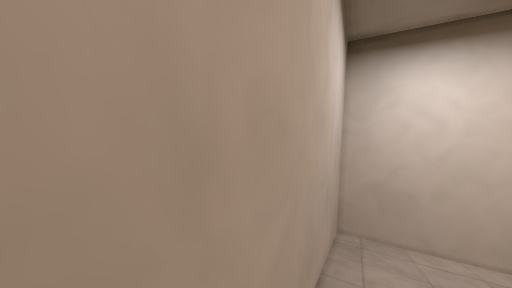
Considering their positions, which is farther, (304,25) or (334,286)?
(334,286)

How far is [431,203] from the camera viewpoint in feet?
6.32

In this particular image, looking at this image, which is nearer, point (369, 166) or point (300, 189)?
point (300, 189)

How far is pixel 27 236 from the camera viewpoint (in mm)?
118

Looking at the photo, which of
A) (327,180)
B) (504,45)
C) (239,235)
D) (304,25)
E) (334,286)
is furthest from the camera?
(504,45)

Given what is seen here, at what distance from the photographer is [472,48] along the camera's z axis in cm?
200.6

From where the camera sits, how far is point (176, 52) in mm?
207

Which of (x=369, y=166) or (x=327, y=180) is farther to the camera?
(x=369, y=166)

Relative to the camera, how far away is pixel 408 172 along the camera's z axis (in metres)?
2.06

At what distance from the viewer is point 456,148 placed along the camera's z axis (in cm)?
191.7

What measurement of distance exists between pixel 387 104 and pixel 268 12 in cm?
244.4

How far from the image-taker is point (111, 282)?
160 millimetres

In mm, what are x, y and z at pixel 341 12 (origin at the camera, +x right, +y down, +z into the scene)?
(794, -1220, 1744)

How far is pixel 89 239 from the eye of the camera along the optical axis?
5.72 inches

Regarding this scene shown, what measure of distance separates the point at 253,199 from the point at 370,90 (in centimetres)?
260.7

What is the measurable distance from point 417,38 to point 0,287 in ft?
10.78

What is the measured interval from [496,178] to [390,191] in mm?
844

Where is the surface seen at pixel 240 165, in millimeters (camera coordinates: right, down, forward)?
(-27, 38, 330)

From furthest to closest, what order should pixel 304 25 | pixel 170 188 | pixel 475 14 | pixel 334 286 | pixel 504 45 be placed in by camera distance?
pixel 475 14
pixel 504 45
pixel 334 286
pixel 304 25
pixel 170 188

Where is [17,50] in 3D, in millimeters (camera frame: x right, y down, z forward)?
(-141, -55, 111)

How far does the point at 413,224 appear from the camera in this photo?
196.0cm

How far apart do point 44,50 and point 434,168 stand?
2.74 m

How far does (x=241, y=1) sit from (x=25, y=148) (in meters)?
0.33
